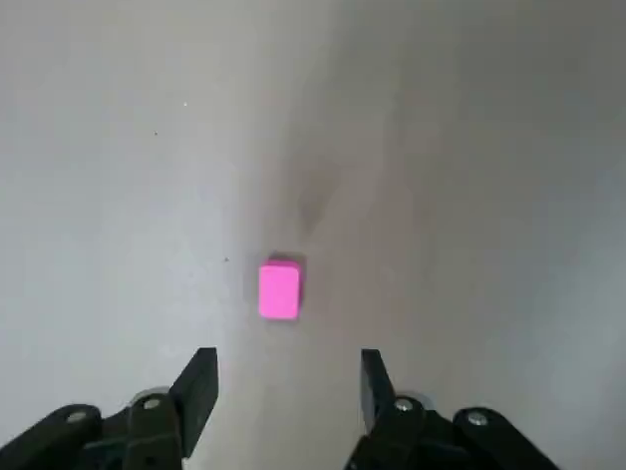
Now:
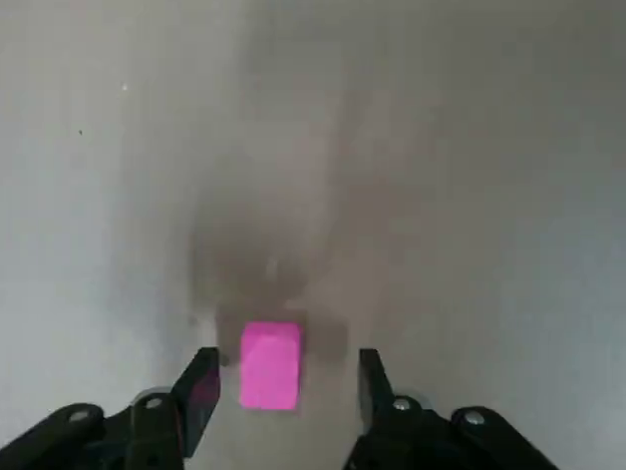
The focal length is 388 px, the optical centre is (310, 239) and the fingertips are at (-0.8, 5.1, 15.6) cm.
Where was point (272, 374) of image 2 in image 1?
[279, 295]
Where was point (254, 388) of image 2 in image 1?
[267, 304]
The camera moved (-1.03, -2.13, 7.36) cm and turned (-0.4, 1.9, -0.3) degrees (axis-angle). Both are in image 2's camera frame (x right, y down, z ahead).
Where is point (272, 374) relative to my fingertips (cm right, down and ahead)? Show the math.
In image 1: (279, 295)
Lens distortion: small
Corrected for the turn = (279, 295) rotated by (0.4, -1.9, 0.3) degrees = (266, 292)
Disparity in y = 292 - 374 = -82 px
Pixels from centre = 292 - 239 = 53 px
Depth = (focal length * move down - pixels from centre * move ahead) / disparity = (388 * (-2.13) - 53 * 7.36) / (-82) = (-826.44 - 390.08) / (-82) = -1216.52 / (-82) = 14.8 cm
Right of the camera = (x - centre x) * depth / focal length = (272 - 310) * 14.8 / 388 = -1.4 cm
Down from the camera = (y - centre y) * depth / focal length = (374 - 239) * 14.8 / 388 = 5.1 cm
From the fingertips = (right, down, depth) - fingertips = (-1.4, 5.1, 14.8) - (-0.8, 5.1, 15.6) = (-0.6, 0.0, -0.8) cm
Would closing now pinch that exact spot? yes
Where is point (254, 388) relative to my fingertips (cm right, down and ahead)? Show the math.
In image 1: (267, 304)
Lens distortion: small
Corrected for the turn = (267, 304) rotated by (0.4, -1.9, 0.3) degrees = (254, 301)
Disparity in y = 301 - 388 = -87 px
Pixels from centre = 301 - 239 = 62 px
Depth = (focal length * move down - pixels from centre * move ahead) / disparity = (388 * (-2.13) - 62 * 7.36) / (-87) = (-826.44 - 456.32) / (-87) = -1282.76 / (-87) = 14.7 cm
Right of the camera = (x - centre x) * depth / focal length = (254 - 310) * 14.7 / 388 = -2.1 cm
Down from the camera = (y - centre y) * depth / focal length = (388 - 239) * 14.7 / 388 = 5.6 cm
From the fingertips = (right, down, depth) - fingertips = (-2.1, 5.6, 14.7) - (-0.8, 5.1, 15.6) = (-1.3, 0.5, -0.9) cm
Would closing now pinch that exact spot? yes
